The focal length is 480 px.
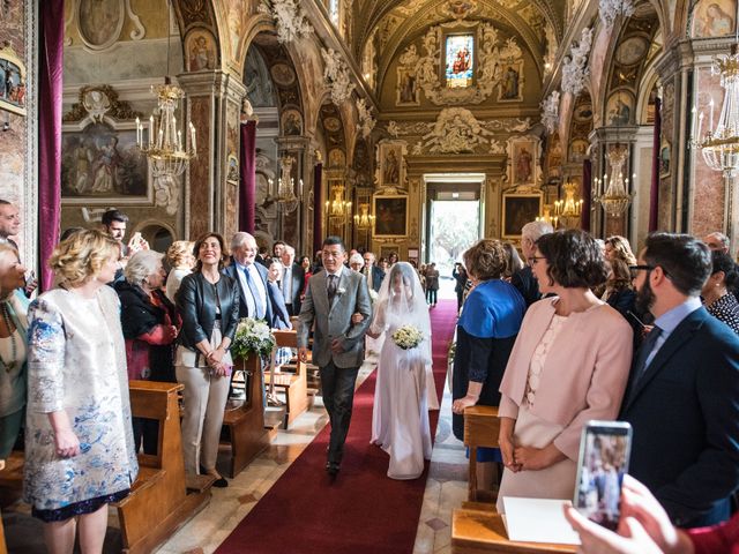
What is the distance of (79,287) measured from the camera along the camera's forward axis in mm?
2406

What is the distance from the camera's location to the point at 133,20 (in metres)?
10.1

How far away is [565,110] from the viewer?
1581cm

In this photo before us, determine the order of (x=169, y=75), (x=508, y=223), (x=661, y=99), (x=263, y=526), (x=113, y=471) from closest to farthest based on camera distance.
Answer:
(x=113, y=471) → (x=263, y=526) → (x=661, y=99) → (x=169, y=75) → (x=508, y=223)

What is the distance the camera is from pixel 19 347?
2.67 m

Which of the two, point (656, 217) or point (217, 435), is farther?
point (656, 217)

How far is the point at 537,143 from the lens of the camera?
20.7 metres

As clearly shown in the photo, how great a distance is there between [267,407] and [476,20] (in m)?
21.3

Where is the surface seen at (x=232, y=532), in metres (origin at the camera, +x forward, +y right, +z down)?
(3.32, -0.94, 1.76)

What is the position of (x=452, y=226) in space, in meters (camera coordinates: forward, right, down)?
(23.91, 4.10, -2.49)

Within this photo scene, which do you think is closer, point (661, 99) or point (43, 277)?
point (43, 277)

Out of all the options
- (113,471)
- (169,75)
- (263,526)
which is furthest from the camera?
(169,75)

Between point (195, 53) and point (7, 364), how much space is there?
300 inches

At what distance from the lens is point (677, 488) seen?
1.56 m

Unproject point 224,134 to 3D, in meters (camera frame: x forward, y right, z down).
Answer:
(8.66, -2.61, -2.56)

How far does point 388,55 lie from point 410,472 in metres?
21.3

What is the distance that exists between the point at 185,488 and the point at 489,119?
21.0m

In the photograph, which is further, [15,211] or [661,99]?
[661,99]

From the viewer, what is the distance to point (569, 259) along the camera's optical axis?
2.04 metres

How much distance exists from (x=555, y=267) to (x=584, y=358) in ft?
1.30

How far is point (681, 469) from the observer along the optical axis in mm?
1642

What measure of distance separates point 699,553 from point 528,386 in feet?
3.50

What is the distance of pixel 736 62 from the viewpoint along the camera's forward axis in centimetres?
517
